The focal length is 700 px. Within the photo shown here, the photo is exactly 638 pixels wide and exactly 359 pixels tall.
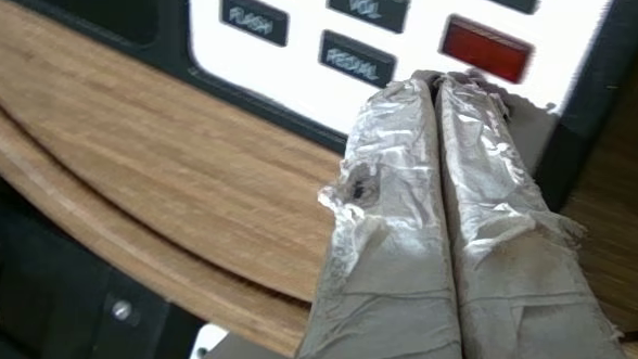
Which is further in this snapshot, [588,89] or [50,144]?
[50,144]

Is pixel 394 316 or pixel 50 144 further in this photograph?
pixel 50 144

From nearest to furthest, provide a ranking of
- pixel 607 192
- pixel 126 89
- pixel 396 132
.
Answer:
pixel 396 132 < pixel 607 192 < pixel 126 89

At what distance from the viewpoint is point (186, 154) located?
8.17 inches

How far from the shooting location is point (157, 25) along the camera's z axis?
142 millimetres

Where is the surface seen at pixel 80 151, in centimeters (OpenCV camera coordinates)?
(-7.6, -1.0, 23.1)

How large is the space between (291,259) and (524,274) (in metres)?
0.124

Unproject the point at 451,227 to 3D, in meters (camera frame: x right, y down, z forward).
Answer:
(0.019, 0.007, 0.097)

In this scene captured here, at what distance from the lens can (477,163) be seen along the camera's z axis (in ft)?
0.334

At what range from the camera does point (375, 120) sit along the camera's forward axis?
0.110 m

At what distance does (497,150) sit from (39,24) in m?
0.160

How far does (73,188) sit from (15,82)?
3.9 cm

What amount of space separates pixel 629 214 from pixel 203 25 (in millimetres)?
100

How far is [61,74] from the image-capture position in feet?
0.715

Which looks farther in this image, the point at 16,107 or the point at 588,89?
the point at 16,107

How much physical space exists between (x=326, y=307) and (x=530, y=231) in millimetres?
29

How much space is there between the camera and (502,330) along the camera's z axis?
0.275 ft

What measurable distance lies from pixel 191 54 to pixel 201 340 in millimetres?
355

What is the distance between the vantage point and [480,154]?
103mm

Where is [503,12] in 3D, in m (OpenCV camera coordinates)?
(0.028, -0.025, 0.102)

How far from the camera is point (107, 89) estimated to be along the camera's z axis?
211mm

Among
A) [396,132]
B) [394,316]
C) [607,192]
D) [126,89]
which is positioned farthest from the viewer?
[126,89]

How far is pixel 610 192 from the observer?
5.89 inches
